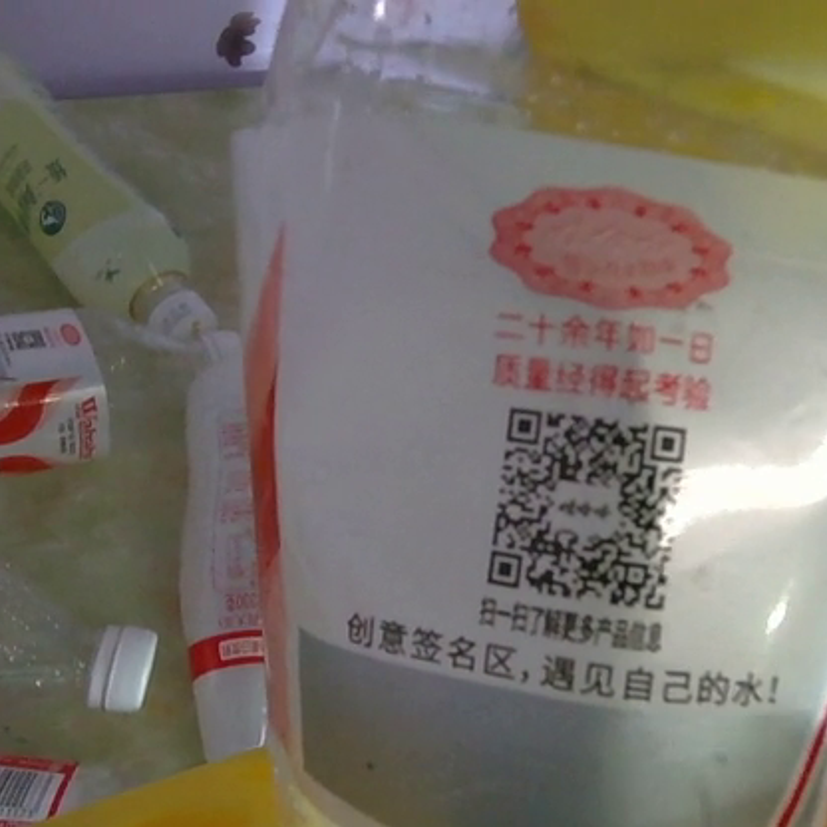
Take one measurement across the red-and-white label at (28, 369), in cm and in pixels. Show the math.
Physical size ≈ 6.6 cm
Endpoints: (15, 315), (52, 466)
Size in the image = √((52 - 15)² + (466 - 315)²) = 155 px
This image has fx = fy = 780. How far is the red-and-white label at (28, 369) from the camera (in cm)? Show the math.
Distance = focal length × physical size / size in the image = 780 × 6.6 / 155 = 33.2 cm
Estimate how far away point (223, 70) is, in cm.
58.8
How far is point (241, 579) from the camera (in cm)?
31.9
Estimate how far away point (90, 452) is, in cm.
35.3
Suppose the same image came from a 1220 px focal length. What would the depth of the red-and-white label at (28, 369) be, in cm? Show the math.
Distance = focal length × physical size / size in the image = 1220 × 6.6 / 155 = 51.9 cm
